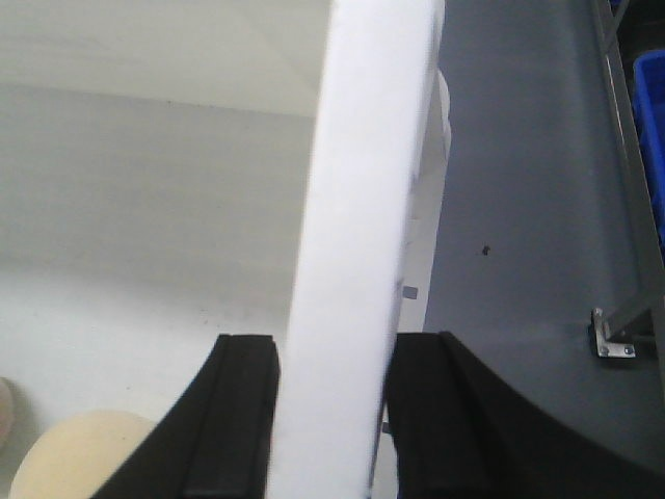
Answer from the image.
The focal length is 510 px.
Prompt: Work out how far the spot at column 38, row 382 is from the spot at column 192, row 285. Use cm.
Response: Approx. 11.2 centimeters

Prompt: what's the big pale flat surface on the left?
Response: looks like a tabletop

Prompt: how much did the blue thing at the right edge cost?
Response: I can't tell its price from the photo.

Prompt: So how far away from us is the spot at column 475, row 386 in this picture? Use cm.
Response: Approx. 8.8 centimeters

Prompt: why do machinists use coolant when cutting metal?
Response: It carries away heat and reduces friction, so the cutting tool lasts longer.

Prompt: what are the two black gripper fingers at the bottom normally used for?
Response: They're used to grasp and hold objects.

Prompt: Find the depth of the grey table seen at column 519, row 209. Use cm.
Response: Approx. 129.3 centimeters

